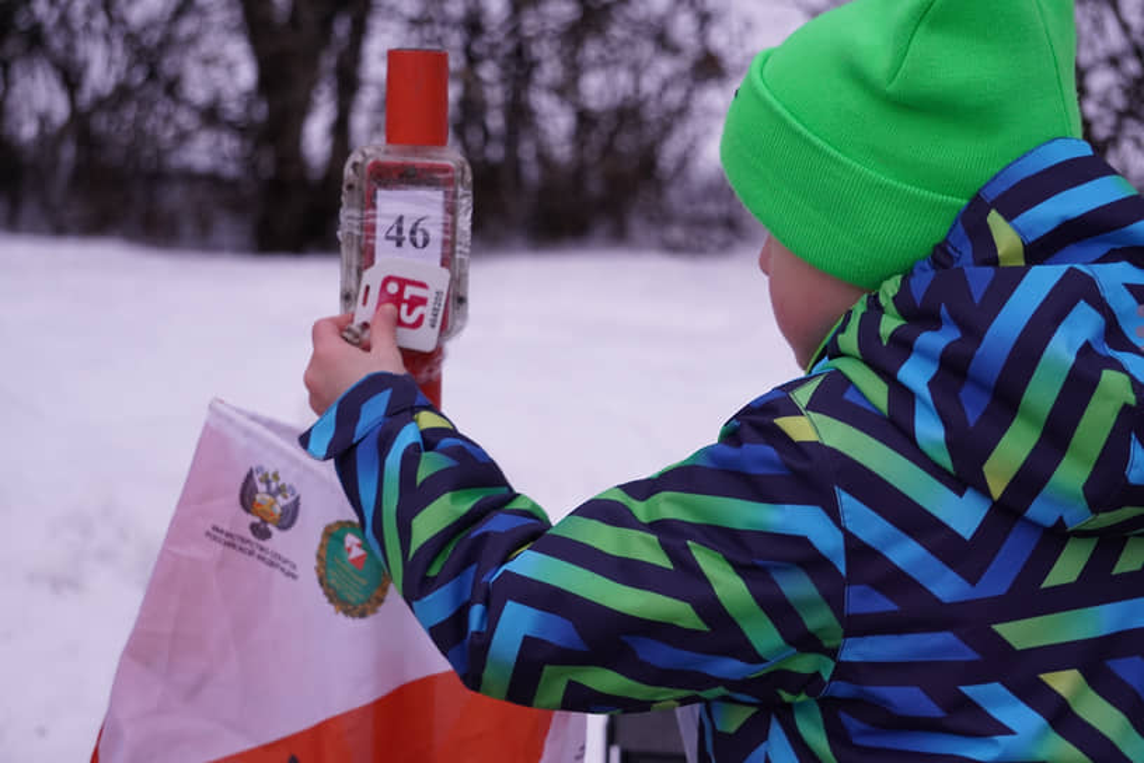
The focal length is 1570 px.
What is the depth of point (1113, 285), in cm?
83.2
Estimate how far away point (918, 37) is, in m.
0.873
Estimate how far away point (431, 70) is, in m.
1.003
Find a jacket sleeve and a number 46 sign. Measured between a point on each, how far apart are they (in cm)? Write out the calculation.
Jacket sleeve: pixel (604, 563), depth ≈ 84.6 cm
Number 46 sign: pixel (410, 223), depth ≈ 100.6 cm
Difference in the image plane ≈ 23.3 cm
Depth difference = 100.6 − 84.6 = 16.0 cm
Distance = √(difference in the image plane² + depth difference²) = √(23.3² + 16.0²) = 28.3 cm
